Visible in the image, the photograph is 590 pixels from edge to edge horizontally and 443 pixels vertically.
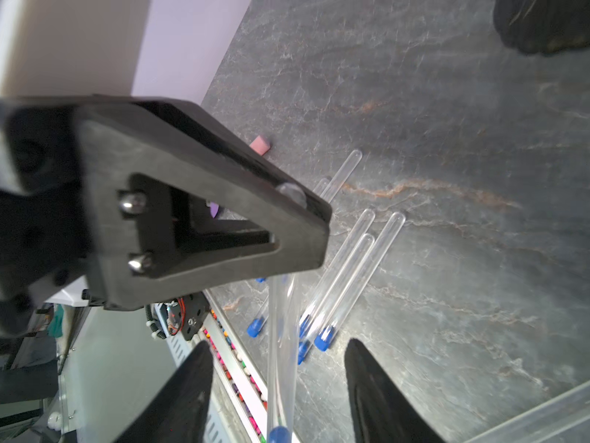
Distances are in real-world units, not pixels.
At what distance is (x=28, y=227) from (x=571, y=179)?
321 mm

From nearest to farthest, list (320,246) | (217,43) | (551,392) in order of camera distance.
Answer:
(320,246), (551,392), (217,43)

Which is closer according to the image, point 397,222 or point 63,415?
point 397,222

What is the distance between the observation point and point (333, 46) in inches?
14.63

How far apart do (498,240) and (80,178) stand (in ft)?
0.926

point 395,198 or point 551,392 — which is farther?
point 395,198

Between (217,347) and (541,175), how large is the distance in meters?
0.418

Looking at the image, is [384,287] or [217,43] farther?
[217,43]

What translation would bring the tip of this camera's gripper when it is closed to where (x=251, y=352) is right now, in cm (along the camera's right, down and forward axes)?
(-5.4, 11.7, 24.1)

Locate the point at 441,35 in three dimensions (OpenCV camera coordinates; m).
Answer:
(0.163, -0.194, 0.286)

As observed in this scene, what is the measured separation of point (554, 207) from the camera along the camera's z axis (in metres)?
0.209

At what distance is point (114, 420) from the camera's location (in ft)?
1.590

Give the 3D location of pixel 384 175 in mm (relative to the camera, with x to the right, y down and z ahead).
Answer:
(99, -48, 288)

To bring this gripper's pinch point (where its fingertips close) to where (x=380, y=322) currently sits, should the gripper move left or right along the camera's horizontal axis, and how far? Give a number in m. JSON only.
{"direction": "right", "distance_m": 0.091}

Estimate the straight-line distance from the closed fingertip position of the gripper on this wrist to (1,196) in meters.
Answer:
0.093

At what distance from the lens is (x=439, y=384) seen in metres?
0.225

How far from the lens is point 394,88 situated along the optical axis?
0.303m

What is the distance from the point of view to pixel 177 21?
49.3 centimetres

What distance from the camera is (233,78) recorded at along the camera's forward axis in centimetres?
50.8

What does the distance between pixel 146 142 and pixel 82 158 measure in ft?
0.061

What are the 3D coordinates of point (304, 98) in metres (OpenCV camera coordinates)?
(0.013, -0.177, 0.382)

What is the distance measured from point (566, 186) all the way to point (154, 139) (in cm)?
28.8

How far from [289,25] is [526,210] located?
440mm

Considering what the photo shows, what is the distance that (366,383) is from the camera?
7.6cm

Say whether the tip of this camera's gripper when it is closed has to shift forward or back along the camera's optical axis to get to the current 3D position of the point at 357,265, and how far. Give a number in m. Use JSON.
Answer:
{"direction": "forward", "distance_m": 0.186}

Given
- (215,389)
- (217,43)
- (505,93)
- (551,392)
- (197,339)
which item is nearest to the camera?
(551,392)

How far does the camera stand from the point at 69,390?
63.5 cm
